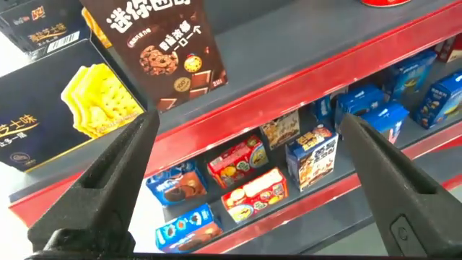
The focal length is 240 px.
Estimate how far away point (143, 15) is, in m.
0.201
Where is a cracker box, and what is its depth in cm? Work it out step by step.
Pixel: (258, 194)
Endpoints: (227, 211), (285, 180)
Span in pixels = sqrt((285 - 227)**2 + (211 - 180)**2) = 66 px
Physical span ~ 14.8 cm
Depth = focal length * physical span / span in pixels = 240 * 14.8 / 66 = 53.8 cm
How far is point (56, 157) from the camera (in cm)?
28.0
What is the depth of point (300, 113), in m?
0.708
